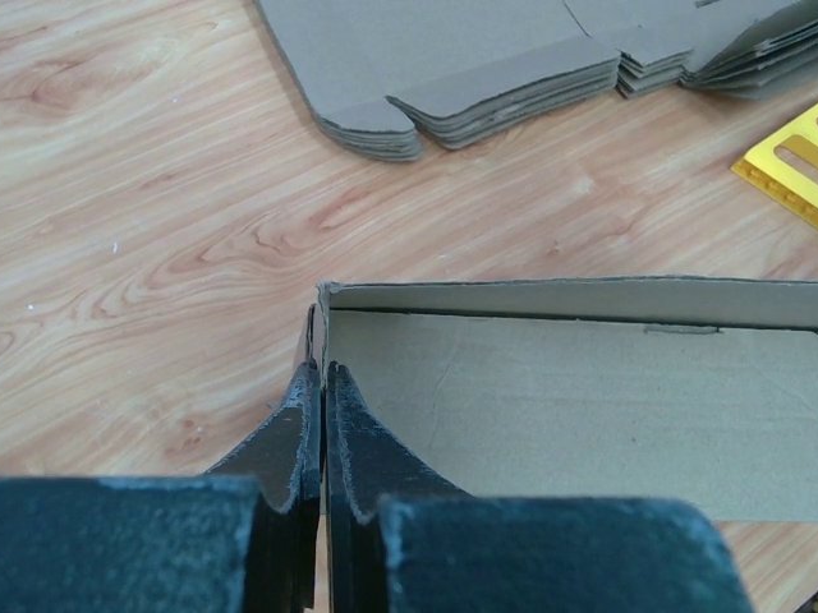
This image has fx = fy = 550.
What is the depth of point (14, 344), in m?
0.340
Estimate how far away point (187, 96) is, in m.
0.412
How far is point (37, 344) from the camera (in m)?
0.342
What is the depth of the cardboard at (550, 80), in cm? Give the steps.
True size ≈ 39.5 cm
Edges: (295, 80), (802, 80)
Apparent size = 802 - 295 = 507 px
Depth = focal length · true size / apparent size = 550 · 39.5 / 507 = 42.9 cm
